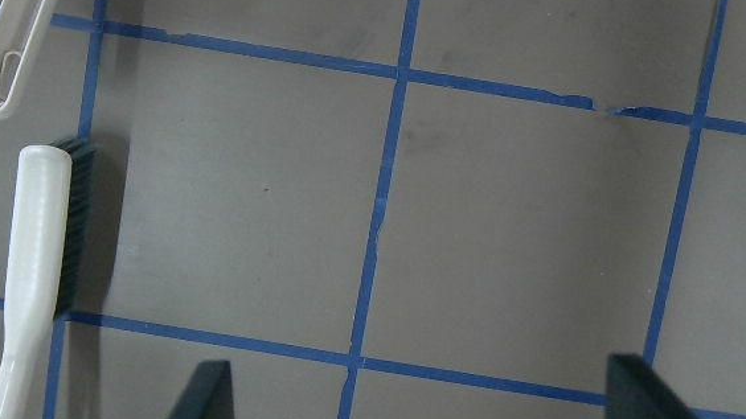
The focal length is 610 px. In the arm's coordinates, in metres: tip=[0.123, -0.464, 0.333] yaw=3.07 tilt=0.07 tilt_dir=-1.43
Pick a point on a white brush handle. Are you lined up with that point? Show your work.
White brush handle: pixel (40, 214)
Spot straight below the gripper: (393, 212)
Error right in the picture ≈ -0.256 m
Error up in the picture ≈ 0.008 m
Picture right, in the arm's axes = (cos(yaw), sin(yaw)) = (cos(3.07), sin(3.07)) = (-0.997, 0.072)
Picture up, in the arm's axes = (-sin(yaw), cos(yaw)) = (-0.072, -0.997)
Move = error right × picture right + error up × picture up = -0.256 × (-0.997, 0.072) + 0.008 × (-0.072, -0.997) = (0.255, -0.026) m
Target = tip + move = (0.123, -0.464) + (0.255, -0.026) = (0.378, -0.490) m
Distance to move = √(0.255² + (-0.026)²) = 0.256 m
Lined up (within 0.02 m)? 0.256 ≥ 0.02, so no
